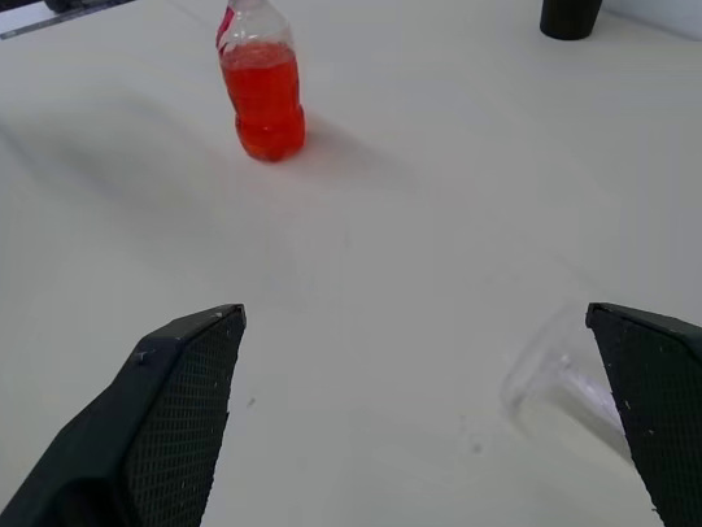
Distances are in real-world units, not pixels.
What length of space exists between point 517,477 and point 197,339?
218 mm

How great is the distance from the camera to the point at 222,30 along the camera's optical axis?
37.5 cm

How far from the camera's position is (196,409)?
0.253 feet

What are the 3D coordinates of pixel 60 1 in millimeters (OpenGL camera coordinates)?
(-589, 531, -1042)

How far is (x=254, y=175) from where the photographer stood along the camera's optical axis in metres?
0.442

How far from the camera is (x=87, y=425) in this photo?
6.1 cm

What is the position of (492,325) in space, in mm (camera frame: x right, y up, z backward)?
(89, -38, -315)

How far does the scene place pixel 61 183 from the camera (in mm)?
453

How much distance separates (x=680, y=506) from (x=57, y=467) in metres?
0.084

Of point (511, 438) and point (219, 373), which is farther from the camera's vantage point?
point (511, 438)

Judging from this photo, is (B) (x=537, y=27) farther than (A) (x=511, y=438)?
Yes

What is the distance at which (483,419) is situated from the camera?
26.9 centimetres

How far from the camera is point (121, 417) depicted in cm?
6.2

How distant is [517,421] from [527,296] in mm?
93

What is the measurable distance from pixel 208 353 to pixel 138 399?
0.74 inches

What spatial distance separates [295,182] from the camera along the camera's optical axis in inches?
16.96

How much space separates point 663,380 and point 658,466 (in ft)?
0.046

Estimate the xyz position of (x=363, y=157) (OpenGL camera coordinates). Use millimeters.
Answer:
(12, 93, -447)

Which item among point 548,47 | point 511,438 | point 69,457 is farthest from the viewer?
point 548,47

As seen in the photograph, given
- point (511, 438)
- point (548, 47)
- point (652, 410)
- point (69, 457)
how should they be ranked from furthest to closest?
point (548, 47)
point (511, 438)
point (652, 410)
point (69, 457)

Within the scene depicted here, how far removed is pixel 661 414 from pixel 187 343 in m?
0.074

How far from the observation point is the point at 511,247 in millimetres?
364

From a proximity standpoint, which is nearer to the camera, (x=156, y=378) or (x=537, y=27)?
(x=156, y=378)
